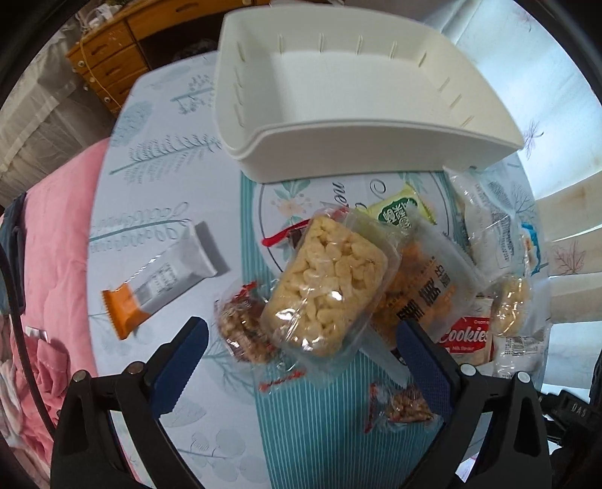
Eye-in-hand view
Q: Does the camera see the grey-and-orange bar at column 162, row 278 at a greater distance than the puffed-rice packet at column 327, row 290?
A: Yes
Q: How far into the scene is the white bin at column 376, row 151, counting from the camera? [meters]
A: About 0.164 m
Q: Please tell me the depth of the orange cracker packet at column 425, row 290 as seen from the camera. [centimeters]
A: About 14.7 cm
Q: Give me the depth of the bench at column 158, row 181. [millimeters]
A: About 204 mm
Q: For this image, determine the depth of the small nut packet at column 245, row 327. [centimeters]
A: About 15.9 cm
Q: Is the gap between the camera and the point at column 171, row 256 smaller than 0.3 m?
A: Yes
